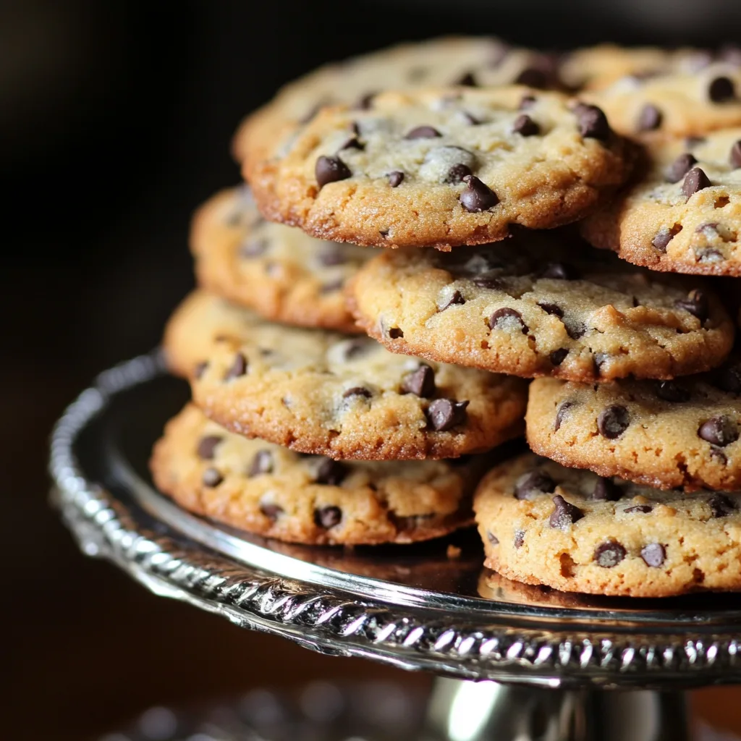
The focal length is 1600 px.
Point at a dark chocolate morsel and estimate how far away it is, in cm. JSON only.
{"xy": [446, 414], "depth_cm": 31.5}
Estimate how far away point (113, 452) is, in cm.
38.0
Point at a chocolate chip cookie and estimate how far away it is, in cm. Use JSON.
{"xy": [442, 168], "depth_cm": 31.4}
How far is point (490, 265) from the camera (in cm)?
32.1
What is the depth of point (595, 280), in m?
0.323
